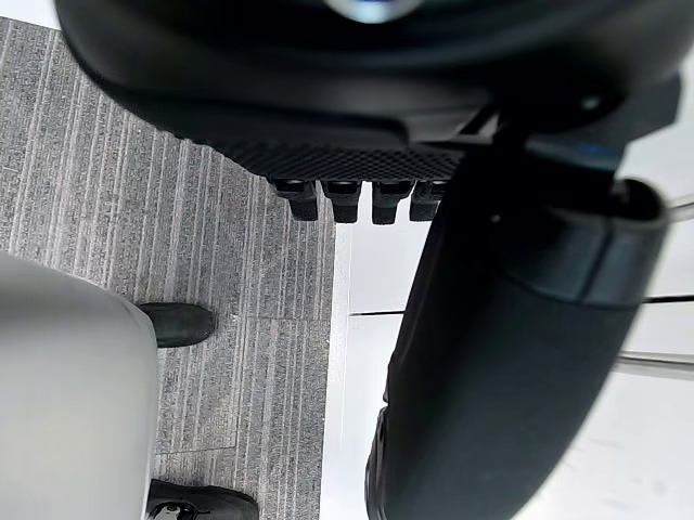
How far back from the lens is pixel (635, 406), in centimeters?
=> 16.1 centimeters
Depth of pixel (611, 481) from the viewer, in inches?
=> 6.6 inches
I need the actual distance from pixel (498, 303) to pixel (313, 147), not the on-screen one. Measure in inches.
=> 1.8 inches
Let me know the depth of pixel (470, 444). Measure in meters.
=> 0.057 meters
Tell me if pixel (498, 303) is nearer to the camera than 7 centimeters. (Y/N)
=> Y
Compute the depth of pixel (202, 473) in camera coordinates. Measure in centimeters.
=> 52.2 centimeters
